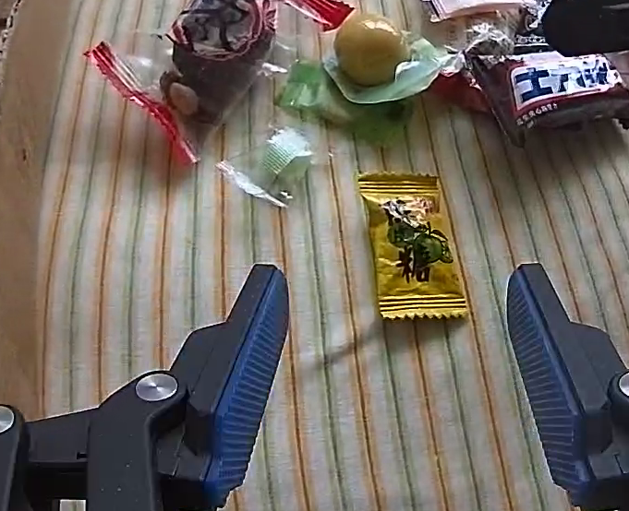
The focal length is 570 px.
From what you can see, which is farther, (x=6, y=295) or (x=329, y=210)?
(x=329, y=210)

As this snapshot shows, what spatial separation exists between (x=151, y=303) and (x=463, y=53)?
14.1 cm

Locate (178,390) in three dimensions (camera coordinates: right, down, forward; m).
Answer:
(-0.021, 0.021, 0.084)

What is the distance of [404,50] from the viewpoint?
0.19 meters

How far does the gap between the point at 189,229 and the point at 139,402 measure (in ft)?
0.32

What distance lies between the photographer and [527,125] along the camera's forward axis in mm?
177

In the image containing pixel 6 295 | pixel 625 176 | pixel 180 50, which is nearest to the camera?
pixel 6 295

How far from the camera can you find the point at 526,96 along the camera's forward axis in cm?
17.7

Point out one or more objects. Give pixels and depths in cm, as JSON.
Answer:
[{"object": "yellow candy", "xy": [415, 248], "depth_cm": 16.9}, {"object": "cardboard box", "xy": [27, 36], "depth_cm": 13.7}, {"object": "red-edged cake packet", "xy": [221, 45], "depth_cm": 17.8}]

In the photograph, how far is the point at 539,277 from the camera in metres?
0.11

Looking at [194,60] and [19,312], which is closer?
[19,312]

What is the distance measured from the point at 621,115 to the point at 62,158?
8.34 inches

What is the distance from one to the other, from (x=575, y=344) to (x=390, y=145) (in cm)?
12.1

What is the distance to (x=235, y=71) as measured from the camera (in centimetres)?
18.2

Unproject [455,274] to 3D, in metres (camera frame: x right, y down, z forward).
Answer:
(0.043, 0.006, 0.171)

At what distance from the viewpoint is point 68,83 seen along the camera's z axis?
19.2 centimetres

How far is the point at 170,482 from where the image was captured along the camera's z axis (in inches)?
2.84

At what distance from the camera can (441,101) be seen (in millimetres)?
204
